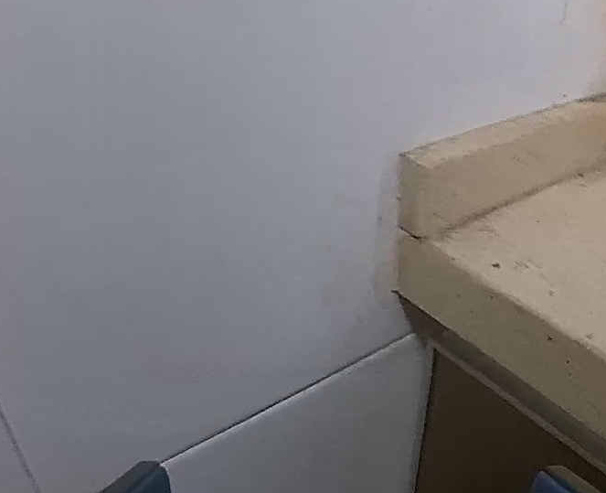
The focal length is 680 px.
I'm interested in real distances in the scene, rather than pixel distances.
### Please estimate how far the spot at pixel (240, 358) lies from the spot at pixel (506, 228). Roughly is fine.
14 cm

### Tell me how much more distant the spot at pixel (353, 454) is than the spot at pixel (83, 48). Roughly is fine.
18 cm

### Say the depth of the spot at pixel (206, 190). Roughly is fine.
26 cm

### please estimate depth for the spot at pixel (564, 195)
Roughly is fine.
36 cm

### What is the depth value of the spot at pixel (506, 228)? Roughly is fine.
33 cm

### What's nearer the camera in this picture, the spot at pixel (87, 250) or the spot at pixel (240, 358)?
The spot at pixel (87, 250)

